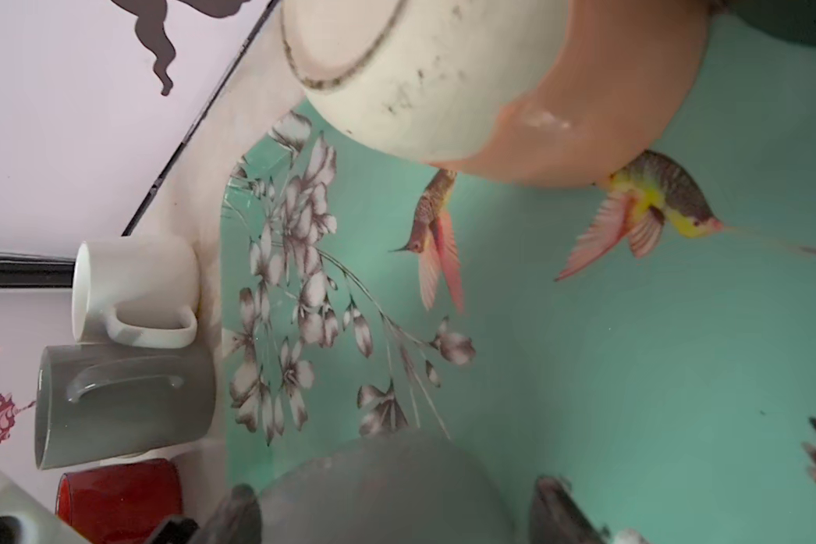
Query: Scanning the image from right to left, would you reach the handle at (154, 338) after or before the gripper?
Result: after
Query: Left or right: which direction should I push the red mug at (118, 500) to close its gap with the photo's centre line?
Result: right
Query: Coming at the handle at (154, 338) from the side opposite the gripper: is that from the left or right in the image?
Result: left
